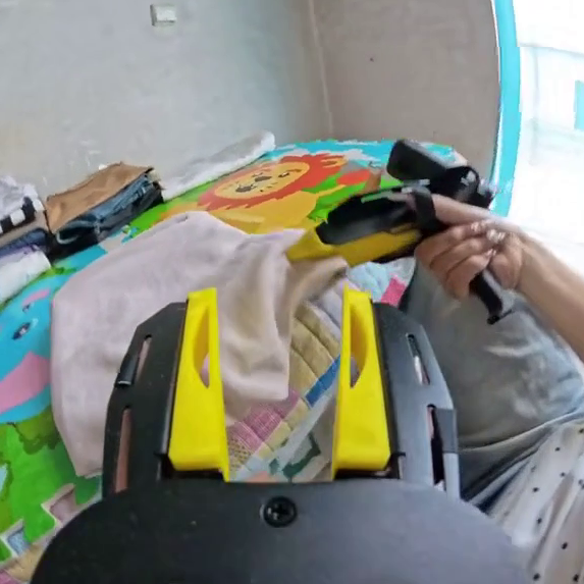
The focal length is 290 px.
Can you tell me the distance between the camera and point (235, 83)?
1178 millimetres

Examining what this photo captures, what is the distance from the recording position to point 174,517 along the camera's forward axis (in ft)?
0.142

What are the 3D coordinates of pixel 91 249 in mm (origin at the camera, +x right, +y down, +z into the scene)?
(-524, -109, 637)

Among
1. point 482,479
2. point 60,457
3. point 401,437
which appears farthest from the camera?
point 482,479

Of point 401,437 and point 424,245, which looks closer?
point 401,437

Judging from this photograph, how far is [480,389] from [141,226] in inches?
31.01

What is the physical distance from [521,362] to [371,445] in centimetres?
38.7

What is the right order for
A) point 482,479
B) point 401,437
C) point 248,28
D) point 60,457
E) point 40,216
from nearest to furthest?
point 401,437
point 60,457
point 482,479
point 40,216
point 248,28

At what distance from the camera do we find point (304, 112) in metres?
1.579

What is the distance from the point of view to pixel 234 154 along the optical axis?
98.9cm

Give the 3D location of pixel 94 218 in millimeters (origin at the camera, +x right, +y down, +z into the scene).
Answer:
(-512, -188, 625)

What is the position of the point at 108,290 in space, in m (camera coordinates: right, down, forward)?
(-0.237, 0.000, 0.327)

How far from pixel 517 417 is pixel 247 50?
1.714m

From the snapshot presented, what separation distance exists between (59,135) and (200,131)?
616 mm

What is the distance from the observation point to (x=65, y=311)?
289 mm

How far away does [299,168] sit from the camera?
735 mm

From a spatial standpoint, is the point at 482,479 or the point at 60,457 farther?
the point at 482,479

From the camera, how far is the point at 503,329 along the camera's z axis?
33.5 centimetres

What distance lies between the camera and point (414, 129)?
145.9 centimetres

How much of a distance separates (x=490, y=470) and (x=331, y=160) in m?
0.763

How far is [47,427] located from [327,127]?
2.082 meters

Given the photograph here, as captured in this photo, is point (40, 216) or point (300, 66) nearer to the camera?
point (40, 216)

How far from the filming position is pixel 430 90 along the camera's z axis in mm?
1258
